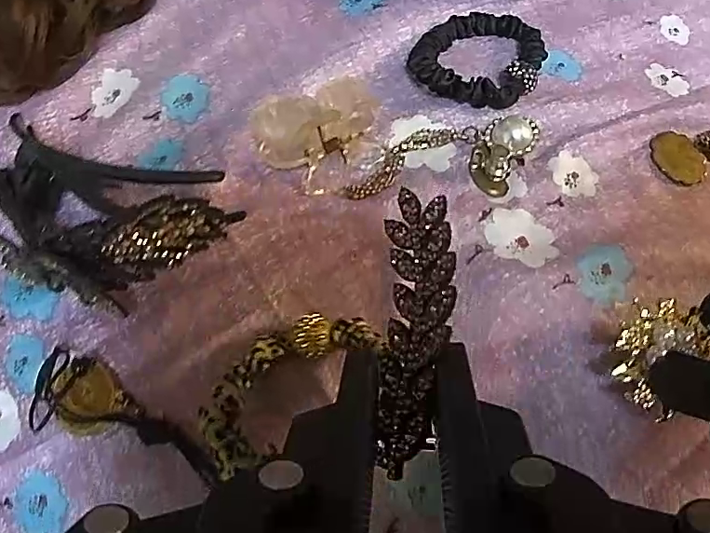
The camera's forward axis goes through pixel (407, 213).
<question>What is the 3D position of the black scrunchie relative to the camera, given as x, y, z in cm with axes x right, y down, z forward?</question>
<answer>1.4, -4.9, 21.1</answer>
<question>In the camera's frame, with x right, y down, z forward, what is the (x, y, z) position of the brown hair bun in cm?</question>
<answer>-16.1, -8.2, 17.6</answer>
